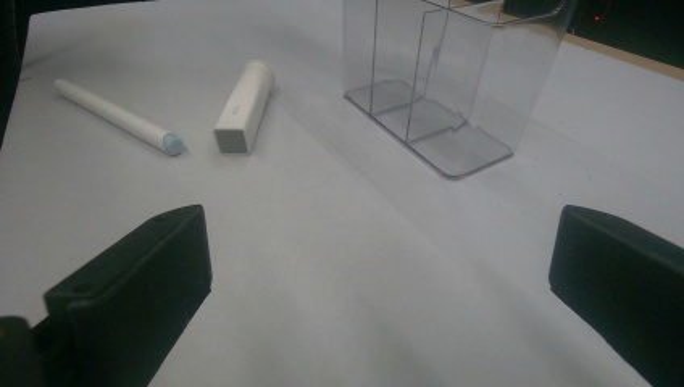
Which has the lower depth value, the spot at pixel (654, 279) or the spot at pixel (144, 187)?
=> The spot at pixel (654, 279).
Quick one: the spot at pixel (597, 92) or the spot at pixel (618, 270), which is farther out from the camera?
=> The spot at pixel (597, 92).
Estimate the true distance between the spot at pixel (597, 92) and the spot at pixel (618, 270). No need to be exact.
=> 29 centimetres.
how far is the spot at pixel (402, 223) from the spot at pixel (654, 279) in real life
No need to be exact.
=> 12 centimetres.
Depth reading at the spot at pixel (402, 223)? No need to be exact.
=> 18 centimetres.
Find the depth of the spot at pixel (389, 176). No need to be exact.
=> 21 centimetres.
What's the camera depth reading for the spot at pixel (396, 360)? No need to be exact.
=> 13 centimetres.
